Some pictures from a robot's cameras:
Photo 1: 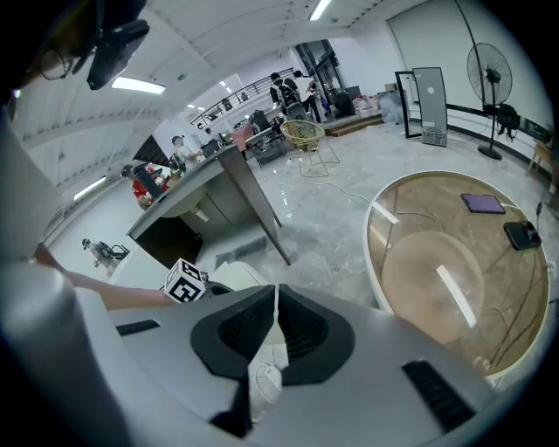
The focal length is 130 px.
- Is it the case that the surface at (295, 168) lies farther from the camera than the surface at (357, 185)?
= Yep.
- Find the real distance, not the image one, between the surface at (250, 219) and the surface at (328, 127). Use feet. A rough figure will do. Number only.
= 11
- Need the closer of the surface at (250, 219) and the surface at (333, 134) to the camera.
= surface at (250, 219)
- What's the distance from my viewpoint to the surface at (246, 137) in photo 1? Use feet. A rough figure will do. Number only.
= 11
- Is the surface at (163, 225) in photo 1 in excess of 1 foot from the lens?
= Yep.
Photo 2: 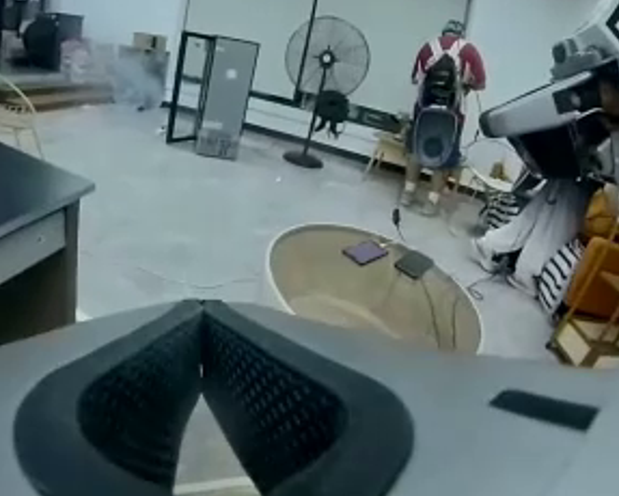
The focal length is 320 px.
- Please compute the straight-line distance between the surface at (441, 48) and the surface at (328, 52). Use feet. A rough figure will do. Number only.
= 3
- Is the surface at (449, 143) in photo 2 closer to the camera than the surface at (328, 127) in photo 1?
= Yep.
